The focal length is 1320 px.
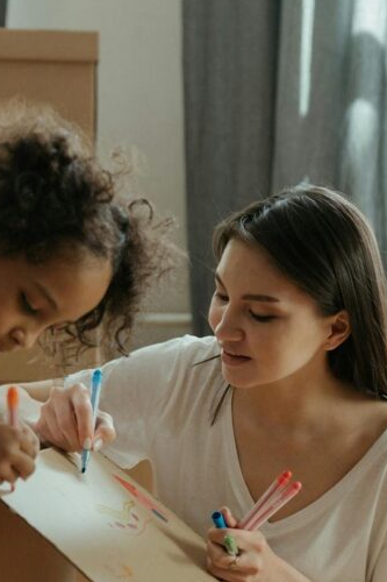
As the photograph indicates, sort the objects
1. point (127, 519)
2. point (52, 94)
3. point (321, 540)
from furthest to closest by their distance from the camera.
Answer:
point (52, 94) → point (321, 540) → point (127, 519)

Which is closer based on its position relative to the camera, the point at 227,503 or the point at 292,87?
the point at 227,503

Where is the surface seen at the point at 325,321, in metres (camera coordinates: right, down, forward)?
(0.14, 0.03, 1.42)

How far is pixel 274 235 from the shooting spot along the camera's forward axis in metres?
1.39

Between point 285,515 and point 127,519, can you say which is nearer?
point 127,519

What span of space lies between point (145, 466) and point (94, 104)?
0.62 meters

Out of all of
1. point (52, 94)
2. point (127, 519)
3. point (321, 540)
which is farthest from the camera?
point (52, 94)

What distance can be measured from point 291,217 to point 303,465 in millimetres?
276

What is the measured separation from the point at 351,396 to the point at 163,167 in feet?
4.30

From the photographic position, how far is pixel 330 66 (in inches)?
102

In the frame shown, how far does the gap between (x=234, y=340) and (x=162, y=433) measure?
0.22 metres

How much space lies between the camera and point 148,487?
2243 millimetres

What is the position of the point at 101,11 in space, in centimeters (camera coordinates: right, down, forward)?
(-19, -57, 277)

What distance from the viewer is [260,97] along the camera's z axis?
8.63 ft

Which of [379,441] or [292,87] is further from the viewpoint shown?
[292,87]

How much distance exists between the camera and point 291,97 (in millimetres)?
2584

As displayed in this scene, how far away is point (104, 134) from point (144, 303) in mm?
1461

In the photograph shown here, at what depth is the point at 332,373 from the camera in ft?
4.98

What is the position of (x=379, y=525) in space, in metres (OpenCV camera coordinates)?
(0.20, 0.25, 1.43)

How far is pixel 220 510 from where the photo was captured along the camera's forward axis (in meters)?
1.33

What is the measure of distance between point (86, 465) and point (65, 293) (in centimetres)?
21

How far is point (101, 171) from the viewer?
1190 millimetres

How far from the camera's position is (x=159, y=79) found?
2.74 m
